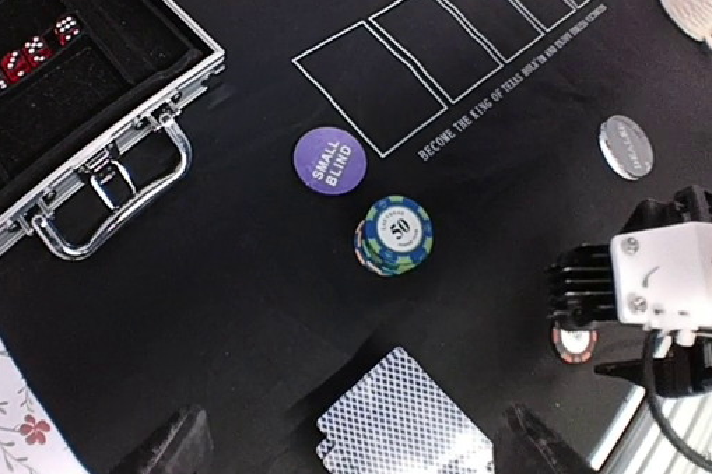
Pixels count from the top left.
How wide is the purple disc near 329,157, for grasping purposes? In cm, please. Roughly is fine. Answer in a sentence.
In reality, the purple disc near 329,157 is 5 centimeters wide.
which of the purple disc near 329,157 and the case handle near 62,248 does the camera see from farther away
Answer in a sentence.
Of the two, the purple disc near 329,157 and the case handle near 62,248, the farther is the purple disc.
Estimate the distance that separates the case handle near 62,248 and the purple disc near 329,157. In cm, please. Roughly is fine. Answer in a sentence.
A straight line from the case handle near 62,248 to the purple disc near 329,157 would be 17 centimeters long.
